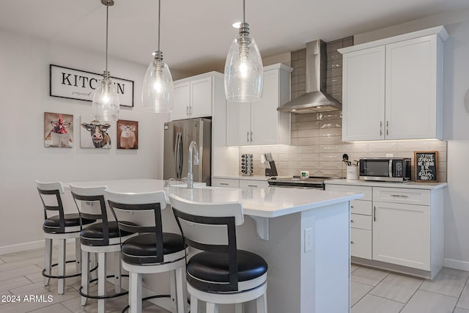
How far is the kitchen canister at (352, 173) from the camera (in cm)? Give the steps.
Endpoints: (352, 165), (352, 180)
Actual size ≈ 17.6 cm
Size in pixels = 180 - 165 = 15 px
Focal length ≈ 320 px
Distance = focal length * actual size / size in pixels = 320 * 17.6 / 15 = 375.5 cm
